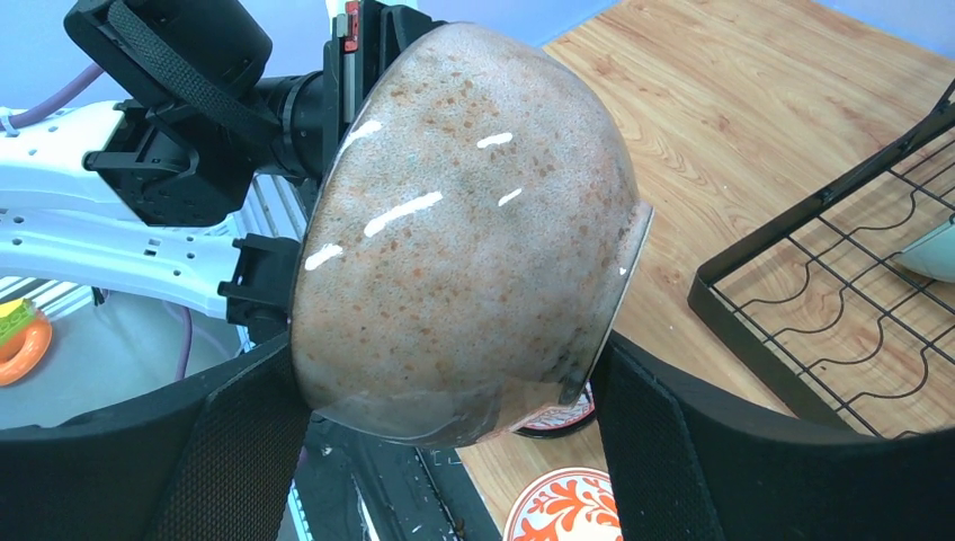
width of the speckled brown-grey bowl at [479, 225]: 2.8 inches
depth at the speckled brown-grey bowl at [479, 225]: 3.9 inches
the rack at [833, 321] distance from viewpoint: 16.8 inches
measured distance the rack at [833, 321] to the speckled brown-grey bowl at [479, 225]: 18.2 inches
